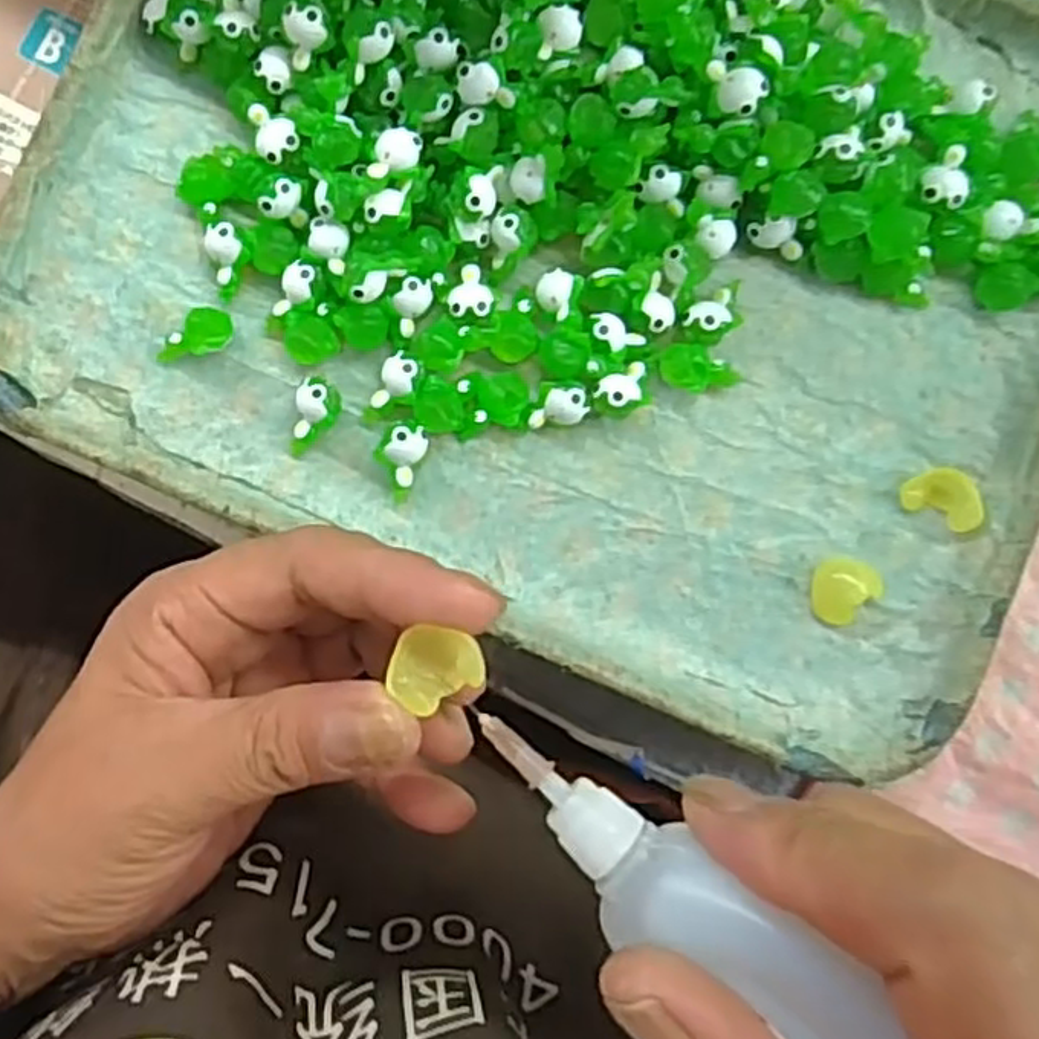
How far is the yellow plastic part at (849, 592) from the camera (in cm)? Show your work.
Edge pixels: (807, 591), (882, 591)
True size ~ 2.4 cm
Size in pixels = 882 - 807 = 75 px
Focal length ~ 960 px
Depth = focal length * true size / size in pixels = 960 * 2.4 / 75 = 30.7 cm
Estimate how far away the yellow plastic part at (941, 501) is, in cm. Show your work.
Edge pixels: (901, 484), (984, 522)
True size ~ 3.0 cm
Size in pixels = sqrt((984 - 901)**2 + (522 - 484)**2) = 91 px
Depth = focal length * true size / size in pixels = 960 * 3.0 / 91 = 31.6 cm
